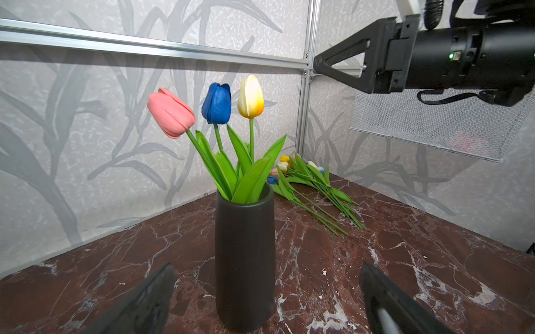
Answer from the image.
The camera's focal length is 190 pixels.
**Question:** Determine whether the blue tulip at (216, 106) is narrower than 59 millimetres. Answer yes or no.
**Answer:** yes

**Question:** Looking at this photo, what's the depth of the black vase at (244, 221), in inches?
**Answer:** 8.5 inches.

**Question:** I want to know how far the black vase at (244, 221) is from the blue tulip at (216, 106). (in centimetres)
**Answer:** Roughly 12.7 centimetres.

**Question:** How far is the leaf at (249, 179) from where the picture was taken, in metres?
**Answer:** It's roughly 0.210 metres from the lens.

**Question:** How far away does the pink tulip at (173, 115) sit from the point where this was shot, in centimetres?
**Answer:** 18.7 centimetres, roughly.

